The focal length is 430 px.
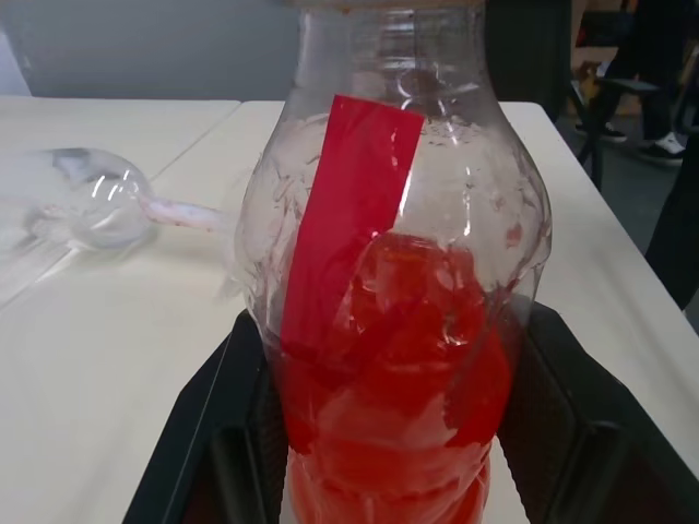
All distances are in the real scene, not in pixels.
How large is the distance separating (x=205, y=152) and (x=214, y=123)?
9.6 centimetres

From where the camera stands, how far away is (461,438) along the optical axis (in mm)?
68

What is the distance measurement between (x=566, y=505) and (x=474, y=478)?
0.019 m

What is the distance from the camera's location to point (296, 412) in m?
0.069

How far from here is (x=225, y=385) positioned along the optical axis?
64 millimetres

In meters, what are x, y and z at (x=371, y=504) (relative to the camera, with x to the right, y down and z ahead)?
(0.004, 0.044, 0.075)

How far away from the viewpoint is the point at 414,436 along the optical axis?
6.6 cm

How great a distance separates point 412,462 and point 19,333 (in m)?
0.264

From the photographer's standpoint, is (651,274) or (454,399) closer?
(454,399)

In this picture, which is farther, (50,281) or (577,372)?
(50,281)

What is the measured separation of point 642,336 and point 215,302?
0.764ft

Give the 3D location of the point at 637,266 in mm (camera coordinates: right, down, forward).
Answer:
(180, 7, 269)

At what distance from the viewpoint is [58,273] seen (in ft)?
0.926

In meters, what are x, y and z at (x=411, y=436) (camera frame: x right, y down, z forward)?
(0.009, 0.028, 0.066)

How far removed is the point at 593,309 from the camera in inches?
9.47

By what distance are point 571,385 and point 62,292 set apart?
0.297 metres

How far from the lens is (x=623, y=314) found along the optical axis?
0.237 meters

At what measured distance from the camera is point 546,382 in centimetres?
6.5

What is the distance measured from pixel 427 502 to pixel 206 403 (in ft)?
0.142

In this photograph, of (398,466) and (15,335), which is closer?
(398,466)

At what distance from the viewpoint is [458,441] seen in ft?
0.225
